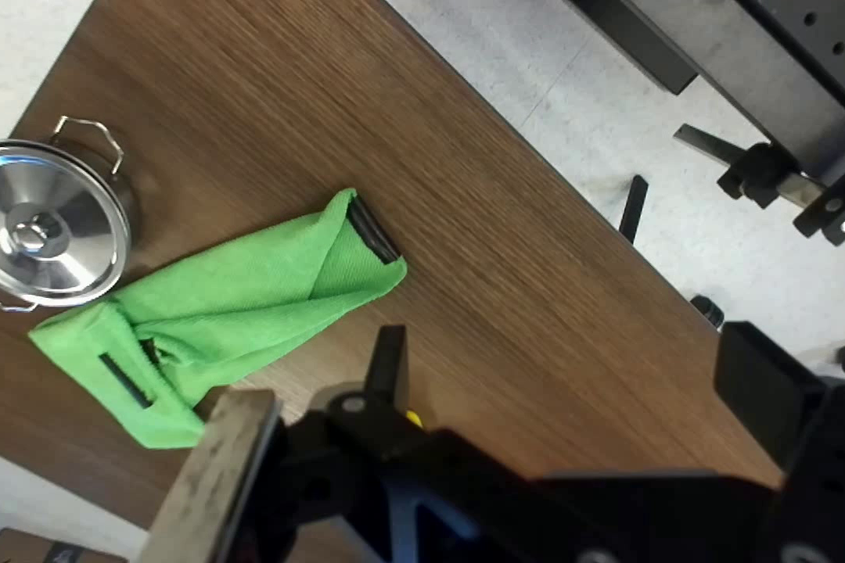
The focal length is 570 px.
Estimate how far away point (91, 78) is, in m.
0.329
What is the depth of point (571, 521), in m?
0.074
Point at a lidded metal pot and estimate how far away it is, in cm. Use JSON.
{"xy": [41, 227], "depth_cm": 32.8}
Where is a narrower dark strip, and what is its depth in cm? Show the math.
Location: (125, 380)
Edges: (100, 354), (148, 407)
Size in the image = sqrt((148 - 100)^2 + (407 - 354)^2) = 72 px
Physical size ≈ 4.8 cm
Distance = focal length * physical size / size in the image = 570 * 4.8 / 72 = 38.0 cm
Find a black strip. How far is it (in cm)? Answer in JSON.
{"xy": [373, 231], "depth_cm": 36.9}
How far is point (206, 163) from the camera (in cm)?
35.3
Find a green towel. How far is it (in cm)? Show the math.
Location: (217, 290)
Edges: (92, 395), (401, 256)
Size in the image = sqrt((401 - 92)^2 + (395 - 256)^2) = 339 px
Physical size ≈ 23.8 cm
Distance = focal length * physical size / size in the image = 570 * 23.8 / 339 = 40.0 cm
